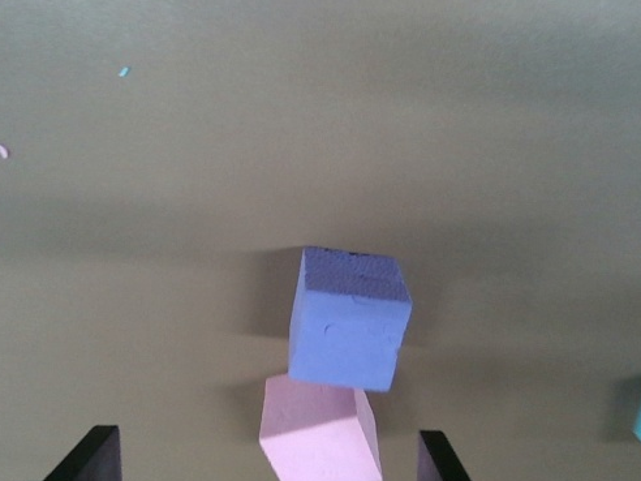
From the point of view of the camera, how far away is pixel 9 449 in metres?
0.378

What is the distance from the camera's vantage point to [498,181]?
0.982ft

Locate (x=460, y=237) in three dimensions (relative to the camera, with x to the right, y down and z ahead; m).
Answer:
(0.086, -0.001, 0.313)

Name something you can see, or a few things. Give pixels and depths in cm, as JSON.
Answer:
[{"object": "purple block", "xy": [349, 318], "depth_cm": 26.8}, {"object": "pink block", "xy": [321, 438], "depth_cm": 30.2}]

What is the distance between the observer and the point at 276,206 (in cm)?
30.3

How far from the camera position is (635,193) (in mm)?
304

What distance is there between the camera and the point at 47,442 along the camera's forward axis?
375 mm

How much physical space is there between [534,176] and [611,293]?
10.2 cm

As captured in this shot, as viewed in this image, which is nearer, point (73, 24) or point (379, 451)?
point (73, 24)

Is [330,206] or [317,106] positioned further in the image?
[330,206]

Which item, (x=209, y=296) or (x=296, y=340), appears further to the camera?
(x=209, y=296)

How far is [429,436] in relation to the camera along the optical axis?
142mm

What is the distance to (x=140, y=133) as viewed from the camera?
284mm

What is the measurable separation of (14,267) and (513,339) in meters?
0.333

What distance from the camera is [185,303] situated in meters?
0.328

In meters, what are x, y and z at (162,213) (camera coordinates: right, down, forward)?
(-0.096, -0.016, 0.303)

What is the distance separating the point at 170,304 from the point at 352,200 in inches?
5.42

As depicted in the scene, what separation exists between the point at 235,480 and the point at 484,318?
0.767ft
